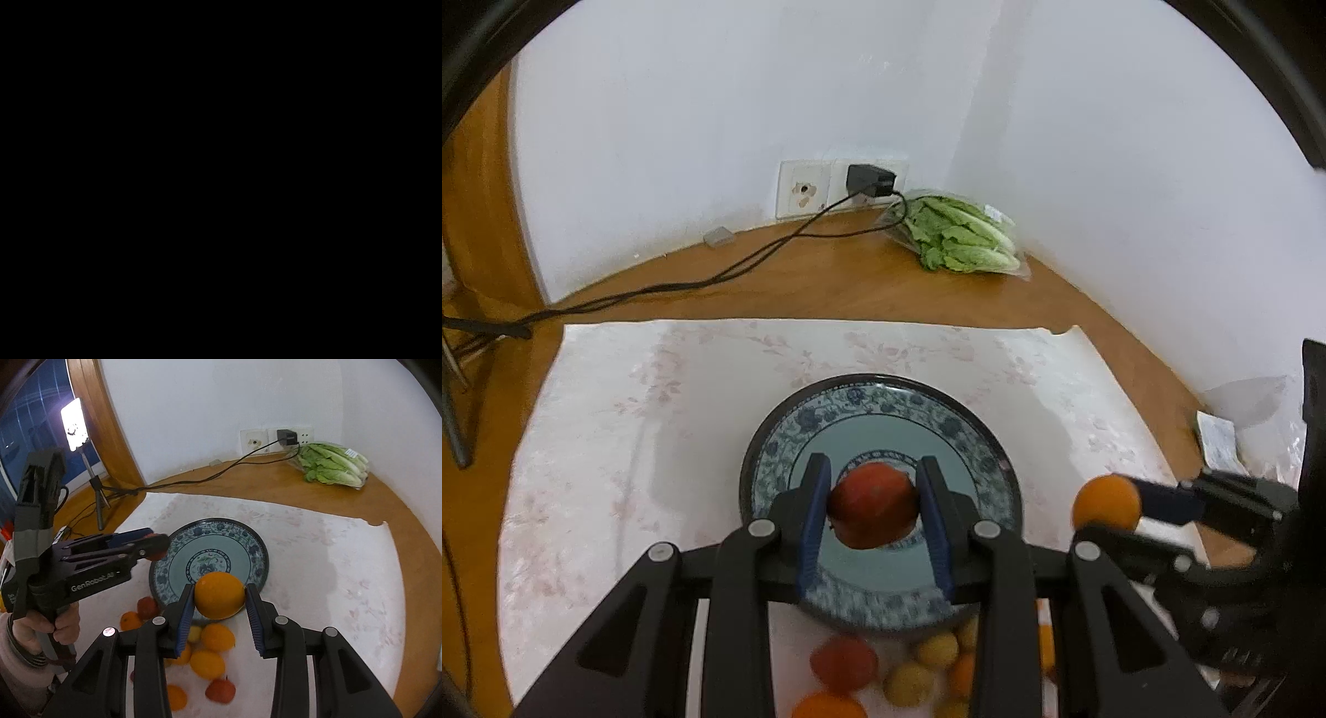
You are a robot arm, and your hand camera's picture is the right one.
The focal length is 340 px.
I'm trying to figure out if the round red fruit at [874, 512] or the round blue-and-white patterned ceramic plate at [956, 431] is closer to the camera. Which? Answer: The round red fruit
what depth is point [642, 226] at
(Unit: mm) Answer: 298 mm
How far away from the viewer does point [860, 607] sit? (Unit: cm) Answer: 15 cm
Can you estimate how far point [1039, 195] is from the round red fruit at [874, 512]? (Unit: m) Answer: 0.66 m
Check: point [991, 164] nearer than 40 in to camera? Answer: Yes
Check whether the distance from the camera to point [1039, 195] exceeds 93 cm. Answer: No
